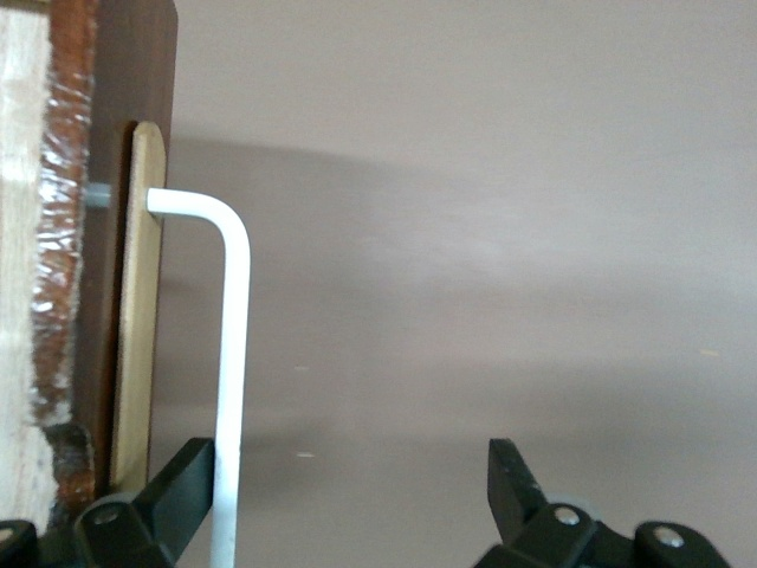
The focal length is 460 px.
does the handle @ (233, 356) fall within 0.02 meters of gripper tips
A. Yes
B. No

B

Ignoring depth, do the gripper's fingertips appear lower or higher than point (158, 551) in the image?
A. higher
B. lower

A

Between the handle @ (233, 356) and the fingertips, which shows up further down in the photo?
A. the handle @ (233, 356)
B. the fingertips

B

